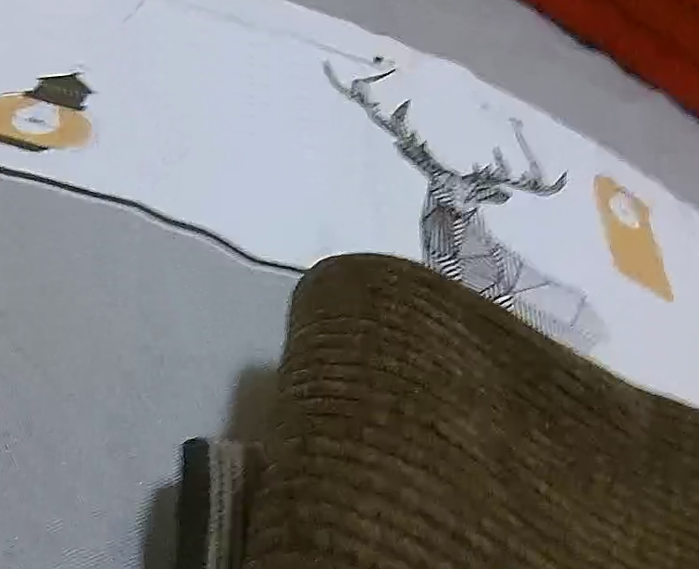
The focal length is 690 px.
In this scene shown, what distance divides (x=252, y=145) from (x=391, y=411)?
22.7 cm

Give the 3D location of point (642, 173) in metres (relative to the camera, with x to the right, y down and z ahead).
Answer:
(0.269, -0.110, 0.591)

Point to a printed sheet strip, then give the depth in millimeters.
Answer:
[202,66], 405 millimeters

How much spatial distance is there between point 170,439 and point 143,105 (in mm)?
203

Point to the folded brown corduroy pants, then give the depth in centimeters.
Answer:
(518, 474), 19.6 centimeters

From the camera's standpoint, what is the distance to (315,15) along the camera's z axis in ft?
1.725

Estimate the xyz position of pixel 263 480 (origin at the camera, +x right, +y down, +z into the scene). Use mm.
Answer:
(-20, 47, 160)

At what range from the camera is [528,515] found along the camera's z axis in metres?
0.192

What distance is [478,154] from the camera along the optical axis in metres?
0.463

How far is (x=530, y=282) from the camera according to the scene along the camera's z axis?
15.19 inches

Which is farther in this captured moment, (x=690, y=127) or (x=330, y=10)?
(x=690, y=127)

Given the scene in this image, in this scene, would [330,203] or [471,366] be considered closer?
[471,366]

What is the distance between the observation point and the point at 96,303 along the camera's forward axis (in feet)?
0.838

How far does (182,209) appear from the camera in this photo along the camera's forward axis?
31.0cm

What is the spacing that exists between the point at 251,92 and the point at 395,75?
0.451 feet

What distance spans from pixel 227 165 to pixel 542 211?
0.216 m

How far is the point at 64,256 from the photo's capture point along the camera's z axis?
265mm

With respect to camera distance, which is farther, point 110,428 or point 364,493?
point 110,428

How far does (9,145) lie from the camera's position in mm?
297
